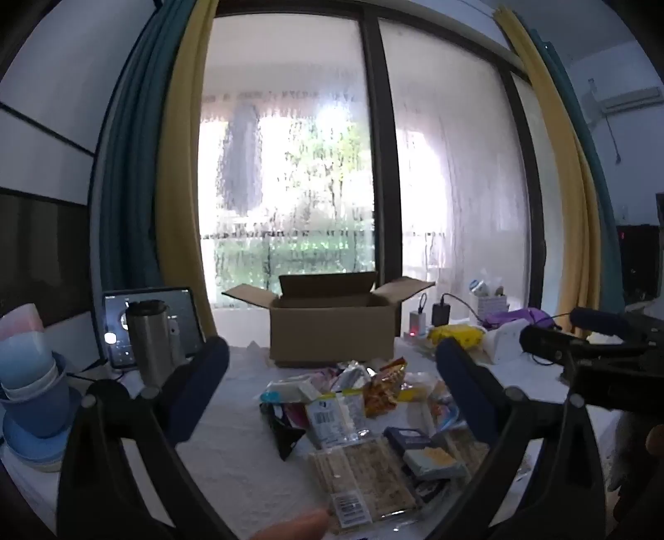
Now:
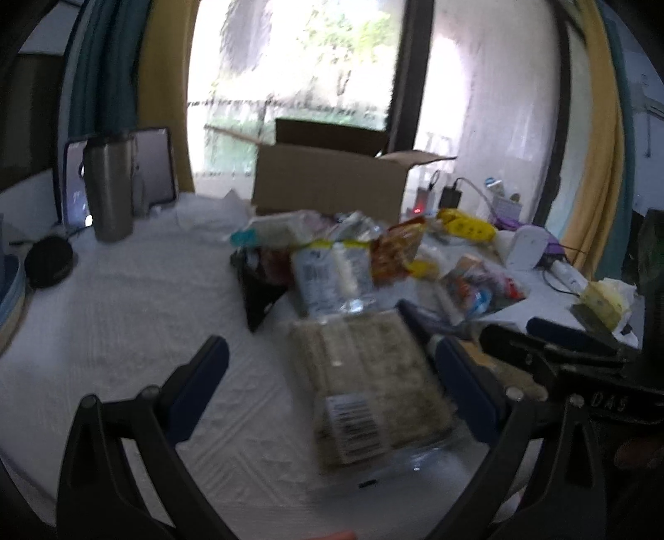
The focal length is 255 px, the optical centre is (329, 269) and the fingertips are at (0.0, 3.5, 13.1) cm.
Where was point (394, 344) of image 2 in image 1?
[377, 460]
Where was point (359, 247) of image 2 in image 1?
[355, 394]
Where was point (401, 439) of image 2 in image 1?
[378, 514]
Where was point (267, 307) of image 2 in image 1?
[292, 444]
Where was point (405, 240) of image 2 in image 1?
[390, 381]
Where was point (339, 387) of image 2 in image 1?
[339, 488]
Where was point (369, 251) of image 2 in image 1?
[362, 394]
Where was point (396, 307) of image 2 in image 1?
[383, 433]
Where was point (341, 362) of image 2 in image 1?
[340, 474]
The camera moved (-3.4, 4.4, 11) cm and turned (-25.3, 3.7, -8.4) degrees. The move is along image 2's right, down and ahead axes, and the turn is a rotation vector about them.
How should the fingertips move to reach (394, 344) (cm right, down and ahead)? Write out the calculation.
In image 1: (377, 460)
Lens distortion: significant, but it mostly cancels in the depth
Without the rotation = (377, 460) rotated by (25.3, -3.7, 8.4) degrees = (337, 323)
Shift in x = 337 - 394 = -57 px
Pixels from centre = 337 - 329 = 8 px
Depth = (focal length * move right - pixels from centre * move ahead) / shift = (255 * (-3.4) - 8 * 11) / (-57) = (-867 - 88) / (-57) = -955 / (-57) = 16.8 cm
Right of the camera ≈ 4.5 cm
Down from the camera ≈ 5.2 cm
Offset = (right, down, depth) - fingertips = (4.5, 5.2, 16.8) - (0.0, 3.5, 13.1) = (4.5, 1.7, 3.7) cm
Would closing now pinch that exact spot? no
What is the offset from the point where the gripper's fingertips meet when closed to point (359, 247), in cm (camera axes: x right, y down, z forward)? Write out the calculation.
In image 1: (355, 394)
Lens distortion: small
Without the rotation = (355, 394) rotated by (25.3, -3.7, 8.4) degrees = (328, 274)
Shift in x = 328 - 359 = -31 px
Pixels from centre = 328 - 329 = -1 px
Depth = (focal length * move right - pixels from centre * move ahead) / shift = (255 * (-3.4) - (-1) * 11) / (-31) = (-867 - (-11)) / (-31) = -856 / (-31) = 27.6 cm
Right of the camera = (x - centre x) * depth / focal length = (359 - 329) * 27.6 / 255 = 3.2 cm
Down from the camera = (y - centre y) * depth / focal length = (247 - 269) * 27.6 / 255 = -2.4 cm
Offset = (right, down, depth) - fingertips = (3.2, -2.4, 27.6) - (0.0, 3.5, 13.1) = (3.2, -5.9, 14.5) cm
Would closing now pinch that exact spot? no
